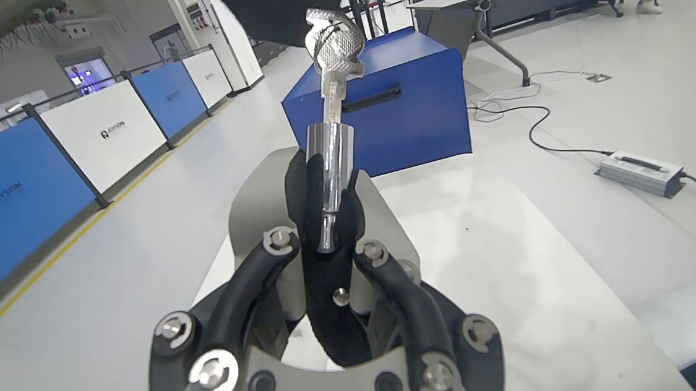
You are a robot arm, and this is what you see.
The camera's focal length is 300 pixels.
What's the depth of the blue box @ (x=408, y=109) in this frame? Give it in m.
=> 0.670
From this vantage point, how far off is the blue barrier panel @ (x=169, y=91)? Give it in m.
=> 4.456
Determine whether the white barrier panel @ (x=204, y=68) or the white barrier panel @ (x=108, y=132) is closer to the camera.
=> white barrier panel @ (x=108, y=132)
